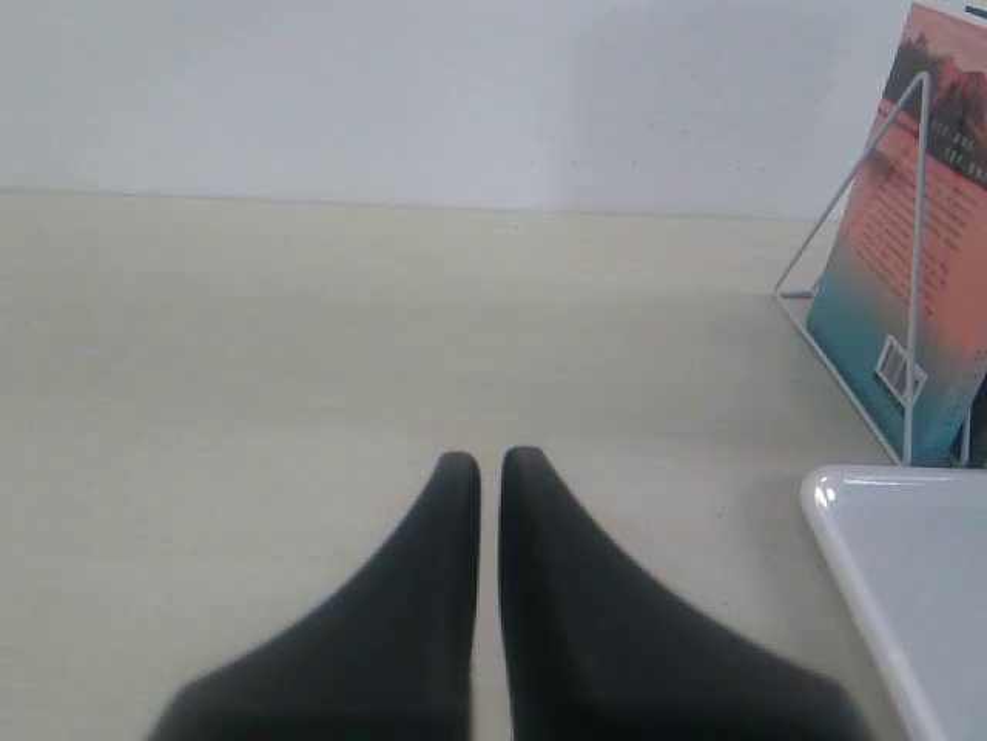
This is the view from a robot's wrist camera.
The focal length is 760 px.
Looking down from my wrist, is the red-and-teal cover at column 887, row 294 off to my left? Return a boolean.
false
How far must the end effector move forward until its tips are level with the red-and-teal cover? Answer in a sentence.
The axial distance from the jaws to the red-and-teal cover is 32.2 centimetres.
